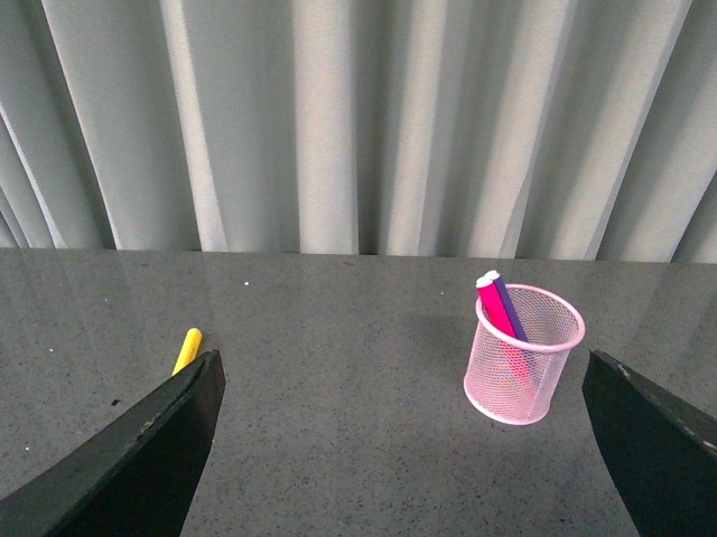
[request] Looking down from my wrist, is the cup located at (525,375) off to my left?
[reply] Nope.
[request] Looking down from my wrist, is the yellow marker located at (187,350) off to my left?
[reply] Yep.
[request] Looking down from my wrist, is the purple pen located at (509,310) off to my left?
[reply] Nope.
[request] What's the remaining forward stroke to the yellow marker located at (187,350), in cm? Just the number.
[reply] 27.9
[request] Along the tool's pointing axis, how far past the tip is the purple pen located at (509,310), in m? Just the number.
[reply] 0.233
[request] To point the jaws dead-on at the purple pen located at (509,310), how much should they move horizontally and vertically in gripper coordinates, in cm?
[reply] right 11.8, down 14.4
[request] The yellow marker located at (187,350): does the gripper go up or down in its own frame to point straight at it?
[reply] down
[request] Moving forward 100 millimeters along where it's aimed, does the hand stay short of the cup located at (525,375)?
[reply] Yep.
